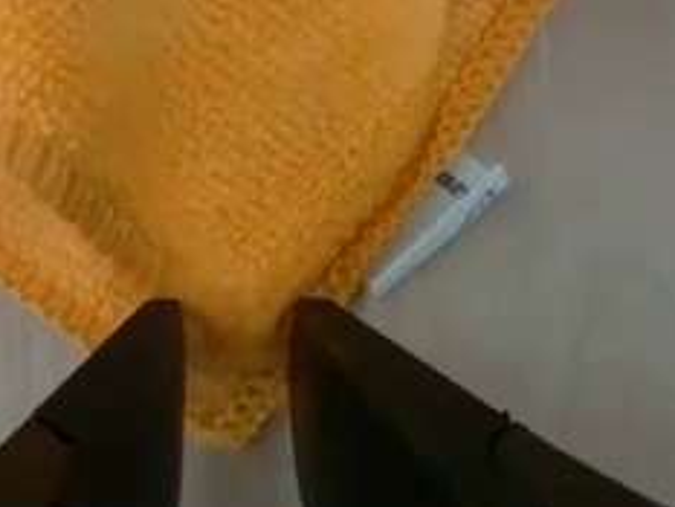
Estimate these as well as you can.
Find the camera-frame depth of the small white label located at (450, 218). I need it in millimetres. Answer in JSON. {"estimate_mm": 128}
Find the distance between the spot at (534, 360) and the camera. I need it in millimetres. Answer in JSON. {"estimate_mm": 124}
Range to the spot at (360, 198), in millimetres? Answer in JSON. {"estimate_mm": 125}
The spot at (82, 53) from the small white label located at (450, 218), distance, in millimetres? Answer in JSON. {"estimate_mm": 52}
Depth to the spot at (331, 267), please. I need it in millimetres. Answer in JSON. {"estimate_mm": 126}
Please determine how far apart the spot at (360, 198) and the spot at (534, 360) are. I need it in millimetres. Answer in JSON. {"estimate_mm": 29}
